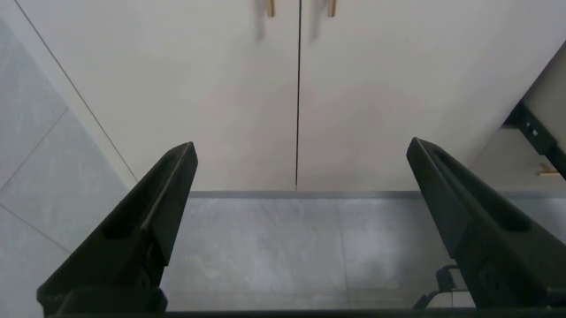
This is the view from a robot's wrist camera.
(1) Going by depth from the camera, is point column 493, row 13 the nearer one relative to point column 356, row 136? Format: JSON
Solution: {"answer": true}
(2) In this picture, how far from the camera is point column 258, row 14, in cm? Format: JSON
Solution: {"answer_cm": 38.7}
(3) Between point column 88, row 168 and point column 298, row 188, what's closest to the camera? Format: JSON
Solution: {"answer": "point column 88, row 168"}
